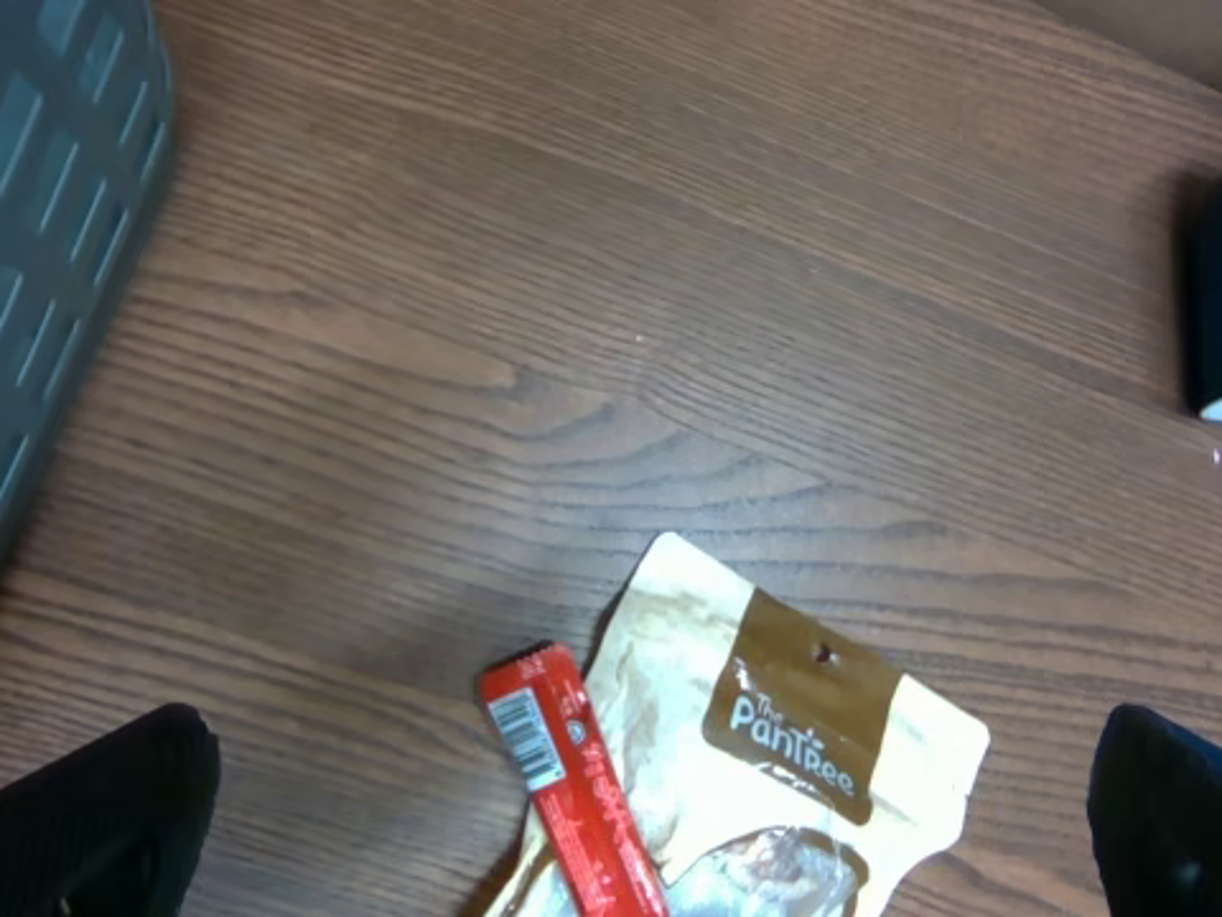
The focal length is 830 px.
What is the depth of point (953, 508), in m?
0.345
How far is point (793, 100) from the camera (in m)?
0.356
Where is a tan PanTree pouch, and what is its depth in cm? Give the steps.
Location: (798, 760)
Edges: (590, 674), (911, 865)
Apparent size = √((911 − 590)² + (865 − 674)²) = 374 px
Physical size ≈ 14.0 cm
Depth = focal length × physical size / apparent size = 830 × 14.0 / 374 = 31.1 cm
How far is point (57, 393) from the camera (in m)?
0.243
